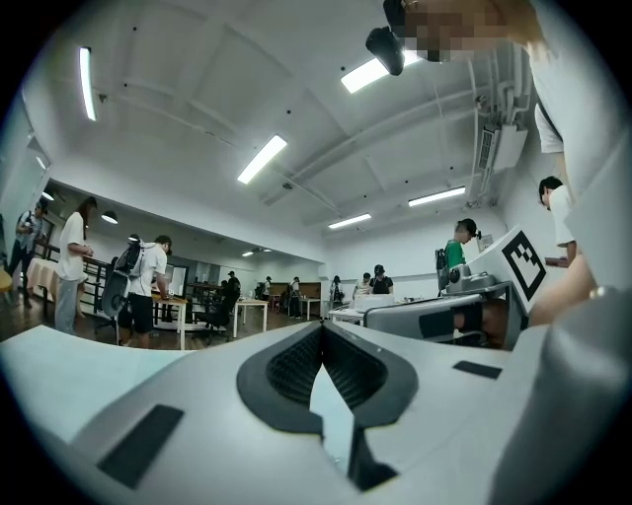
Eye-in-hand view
From the look of it, point (354, 178) is 3.18 meters from the camera.
Of the two, point (424, 155) and point (316, 182), the one nearest the camera is point (424, 155).
The depth of point (253, 279) exceeds that of point (401, 218) by 1.78 meters.
A string stretched from point (432, 130) to point (424, 155) would measure 0.56 meters.
The range from the camera to point (432, 130) is 1.76 meters.
The real-world distance between point (404, 248) and point (354, 178) is approximately 2.45 meters.
Measured from the camera, point (404, 248) is 3.98 meters away.
Point (253, 279) lies at a distance from point (316, 182) of about 4.57 meters.
